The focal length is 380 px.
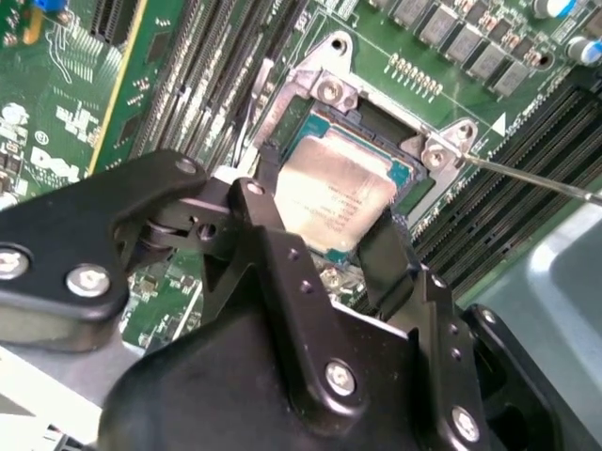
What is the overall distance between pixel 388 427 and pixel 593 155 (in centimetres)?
13.5

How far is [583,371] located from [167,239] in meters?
0.143

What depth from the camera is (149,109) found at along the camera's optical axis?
0.134 metres

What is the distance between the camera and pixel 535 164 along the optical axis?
0.465 ft

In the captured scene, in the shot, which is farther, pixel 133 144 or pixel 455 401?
pixel 133 144

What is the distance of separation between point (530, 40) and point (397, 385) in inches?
4.60

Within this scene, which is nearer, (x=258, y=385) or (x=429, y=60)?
(x=258, y=385)

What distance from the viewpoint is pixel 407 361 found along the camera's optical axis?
0.278ft

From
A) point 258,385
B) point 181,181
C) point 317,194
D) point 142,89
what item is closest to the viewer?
point 258,385

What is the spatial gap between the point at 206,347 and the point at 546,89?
13.9 centimetres

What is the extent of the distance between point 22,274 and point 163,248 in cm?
5.1

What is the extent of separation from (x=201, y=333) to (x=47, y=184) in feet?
0.439

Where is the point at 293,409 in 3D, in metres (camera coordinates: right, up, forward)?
(-0.001, -0.030, 0.060)

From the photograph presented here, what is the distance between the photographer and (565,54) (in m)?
0.122

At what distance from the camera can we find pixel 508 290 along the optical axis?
167 millimetres

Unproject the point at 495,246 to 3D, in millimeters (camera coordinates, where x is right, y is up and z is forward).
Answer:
(86, -10, 163)

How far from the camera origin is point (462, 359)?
8.5cm

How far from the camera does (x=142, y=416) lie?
50mm

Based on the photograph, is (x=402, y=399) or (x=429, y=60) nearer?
(x=402, y=399)

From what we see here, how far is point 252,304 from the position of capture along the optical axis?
7.6 cm

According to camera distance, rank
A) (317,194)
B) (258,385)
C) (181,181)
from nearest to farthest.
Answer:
(258,385) < (181,181) < (317,194)

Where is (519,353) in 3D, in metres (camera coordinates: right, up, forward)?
(0.060, -0.036, 0.101)

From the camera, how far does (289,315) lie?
0.069 metres
